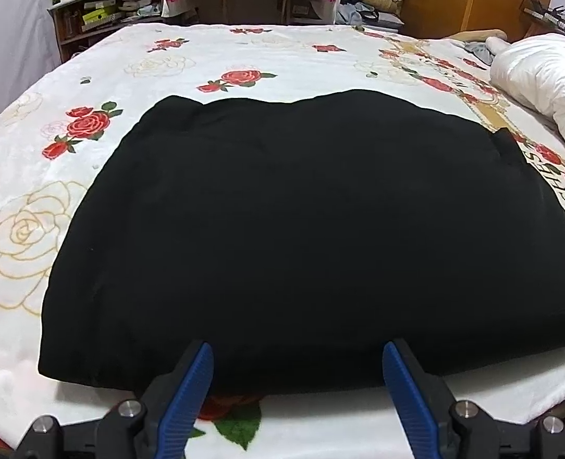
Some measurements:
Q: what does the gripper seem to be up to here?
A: it looks like it's about to handle or fold a piece of cloth laid out flat.
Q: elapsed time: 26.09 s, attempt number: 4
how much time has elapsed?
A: 26.09 s
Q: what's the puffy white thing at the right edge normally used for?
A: it looks like bedding, normally used for keeping warm in bed.
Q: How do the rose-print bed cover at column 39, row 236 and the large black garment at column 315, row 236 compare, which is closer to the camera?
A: The large black garment
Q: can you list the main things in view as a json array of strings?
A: ["black cloth", "rose-print bed cover", "puffy white bedding", "gripper fingers", "cluttered shelves"]
